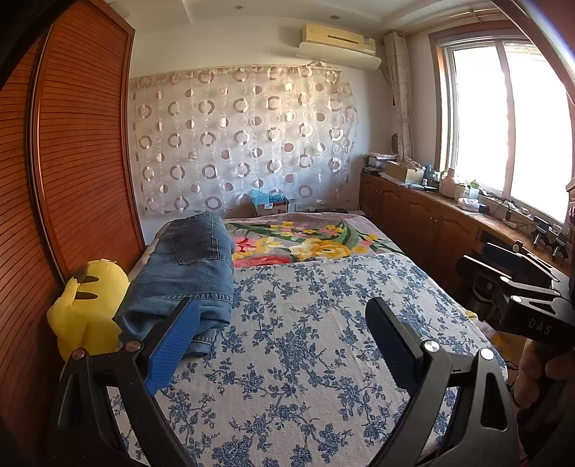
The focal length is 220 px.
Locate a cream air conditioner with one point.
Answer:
(337,33)

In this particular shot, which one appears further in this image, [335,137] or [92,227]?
[335,137]

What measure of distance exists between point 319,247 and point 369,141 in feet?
5.25

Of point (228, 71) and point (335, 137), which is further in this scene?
point (335, 137)

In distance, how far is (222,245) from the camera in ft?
1.17

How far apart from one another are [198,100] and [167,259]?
188.5 cm

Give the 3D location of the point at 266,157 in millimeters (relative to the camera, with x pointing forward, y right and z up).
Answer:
(1934, -142, 781)

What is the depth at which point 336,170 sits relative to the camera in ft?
6.89

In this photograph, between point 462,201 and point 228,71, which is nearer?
point 462,201

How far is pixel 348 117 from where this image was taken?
190.0 cm

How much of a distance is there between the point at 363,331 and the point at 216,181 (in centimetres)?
189.5

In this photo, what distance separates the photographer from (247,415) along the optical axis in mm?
196

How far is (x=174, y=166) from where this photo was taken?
177.5 centimetres

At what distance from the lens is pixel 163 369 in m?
0.07

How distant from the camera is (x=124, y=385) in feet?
0.16

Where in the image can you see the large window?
[503,126]

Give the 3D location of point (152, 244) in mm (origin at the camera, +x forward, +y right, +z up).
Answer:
(1148, -761, -10)

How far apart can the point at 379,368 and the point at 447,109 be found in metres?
2.23

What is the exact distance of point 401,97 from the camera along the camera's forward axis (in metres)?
1.64
